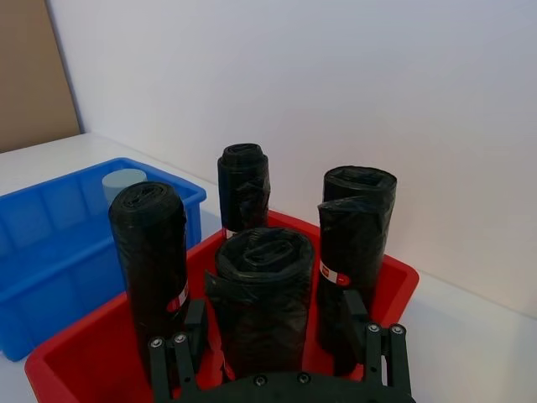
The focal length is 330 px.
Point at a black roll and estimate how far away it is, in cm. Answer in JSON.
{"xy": [258, 293], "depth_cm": 13.8}
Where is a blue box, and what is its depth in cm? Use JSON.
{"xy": [60, 270], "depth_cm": 27.5}
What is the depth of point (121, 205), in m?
0.180
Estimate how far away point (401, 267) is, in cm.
28.6
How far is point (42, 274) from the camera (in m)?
0.268
